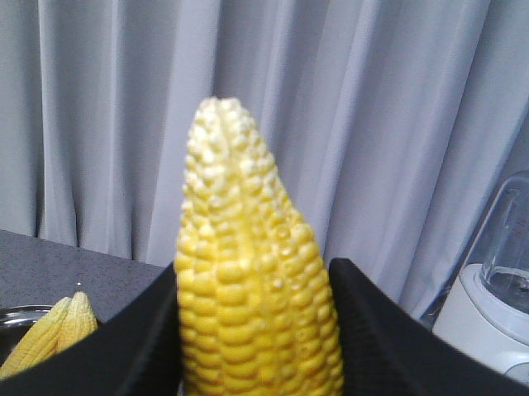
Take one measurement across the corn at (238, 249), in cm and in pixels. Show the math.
Real size ≈ 3.2 cm
Edges: (176, 255), (316, 243)
Size in pixels = sqrt((316 - 176)^2 + (255 - 243)^2) = 141 px
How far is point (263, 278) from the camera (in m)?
0.084
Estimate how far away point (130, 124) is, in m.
0.737
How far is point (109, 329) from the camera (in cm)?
7.8
